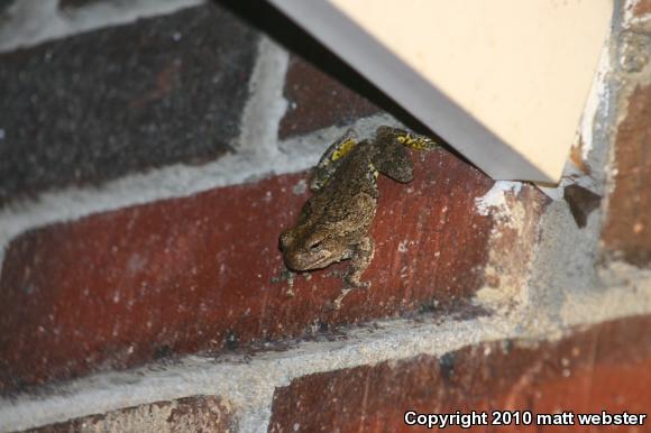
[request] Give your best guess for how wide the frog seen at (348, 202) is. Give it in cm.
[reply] approx. 2.4 centimeters
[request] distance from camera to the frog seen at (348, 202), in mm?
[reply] approx. 465 millimeters
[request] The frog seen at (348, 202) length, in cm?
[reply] approx. 5.4 centimeters
